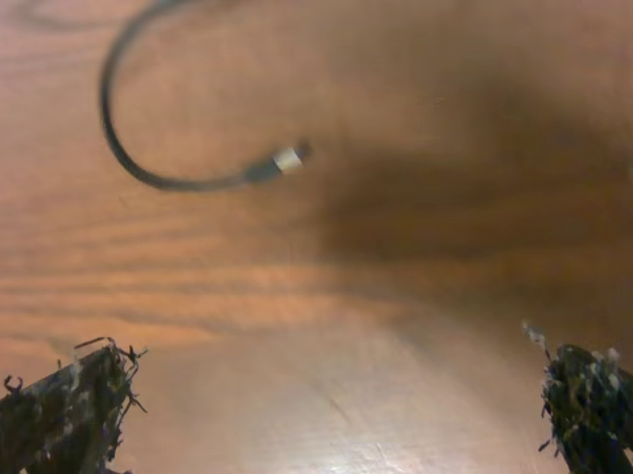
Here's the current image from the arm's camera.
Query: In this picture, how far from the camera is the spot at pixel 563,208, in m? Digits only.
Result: 0.194
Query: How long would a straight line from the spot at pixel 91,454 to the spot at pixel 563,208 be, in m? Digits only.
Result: 0.200
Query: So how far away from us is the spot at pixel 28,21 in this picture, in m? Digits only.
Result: 0.310
